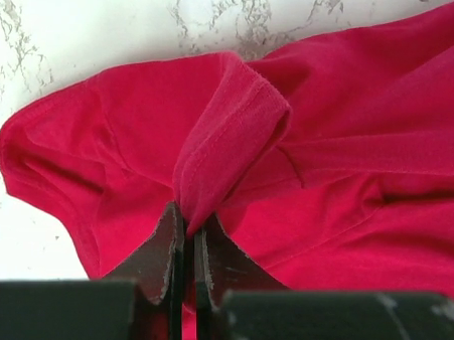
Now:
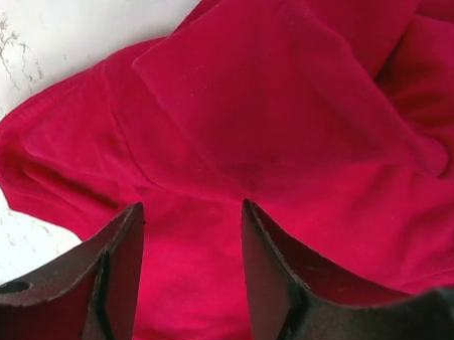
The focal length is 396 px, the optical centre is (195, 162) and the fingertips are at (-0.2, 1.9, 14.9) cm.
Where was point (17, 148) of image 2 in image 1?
[21, 141]
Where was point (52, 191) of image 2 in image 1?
[47, 179]
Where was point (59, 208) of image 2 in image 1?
[50, 196]
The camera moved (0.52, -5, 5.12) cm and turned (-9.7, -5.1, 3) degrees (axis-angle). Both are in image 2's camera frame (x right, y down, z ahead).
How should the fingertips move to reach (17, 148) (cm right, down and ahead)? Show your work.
Match in image 1: (21, 141)
Lens distortion: small
With the camera's turn undone = (21, 141) rotated by (9.7, 5.1, -3) degrees = (56, 83)
Parallax in y = 83 − 148 = -65 px
Pixels from centre = 83 − 162 = -79 px
Depth = (focal length × move down − pixels from centre × move ahead) / parallax = (396 × (-5) − (-79) × 5.12) / (-65) = (-1980 − (-404.48)) / (-65) = -1575.52 / (-65) = 24.2 cm
Right of the camera = (x − centre x) × depth / focal length = (17 − 195) × 24.2 / 396 = -10.9 cm
Down from the camera = (y − centre y) × depth / focal length = (148 − 162) × 24.2 / 396 = -0.9 cm
From the fingertips = (right, down, depth) − fingertips = (-10.9, -0.9, 24.2) − (-0.2, 1.9, 14.9) = (-10.7, -2.8, 9.3) cm
Between the fingers? no
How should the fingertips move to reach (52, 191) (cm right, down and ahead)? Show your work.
Match in image 1: (47, 179)
Lens distortion: small
With the camera's turn undone = (47, 179) rotated by (9.7, 5.1, -3) degrees = (85, 119)
Parallax in y = 119 − 191 = -72 px
Pixels from centre = 119 − 162 = -43 px
Depth = (focal length × move down − pixels from centre × move ahead) / parallax = (396 × (-5) − (-43) × 5.12) / (-72) = (-1980 − (-220.16)) / (-72) = -1759.84 / (-72) = 24.4 cm
Right of the camera = (x − centre x) × depth / focal length = (52 − 195) × 24.4 / 396 = -8.8 cm
Down from the camera = (y − centre y) × depth / focal length = (191 − 162) × 24.4 / 396 = 1.8 cm
From the fingertips = (right, down, depth) − fingertips = (-8.8, 1.8, 24.4) − (-0.2, 1.9, 14.9) = (-8.6, -0.1, 9.5) cm
Between the fingers? no
